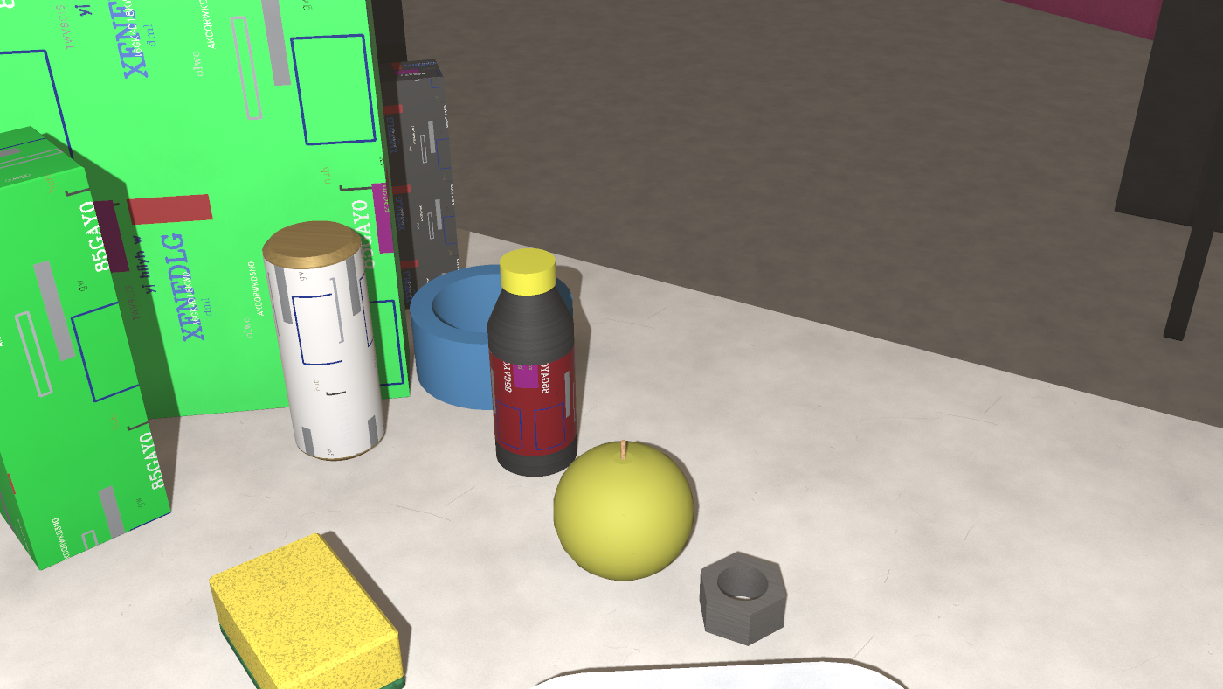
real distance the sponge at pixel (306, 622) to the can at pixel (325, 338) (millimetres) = 173
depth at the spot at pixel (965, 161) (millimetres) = 3038
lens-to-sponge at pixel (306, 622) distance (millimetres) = 545
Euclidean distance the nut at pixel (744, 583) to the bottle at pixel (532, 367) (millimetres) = 161
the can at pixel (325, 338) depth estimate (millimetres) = 659
